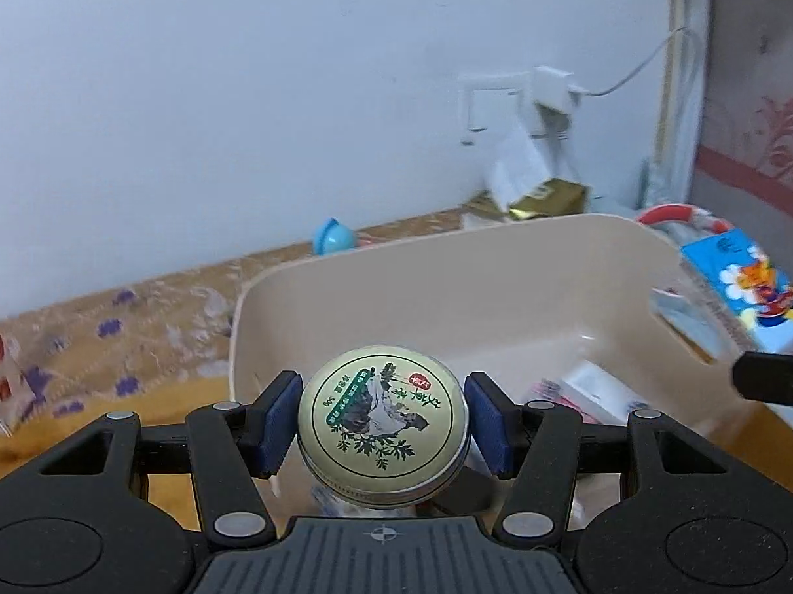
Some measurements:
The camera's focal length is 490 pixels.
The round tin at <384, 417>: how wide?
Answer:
47 millimetres.
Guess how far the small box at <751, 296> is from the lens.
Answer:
158 millimetres.
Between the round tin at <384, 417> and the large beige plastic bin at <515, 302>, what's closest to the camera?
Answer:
The round tin.
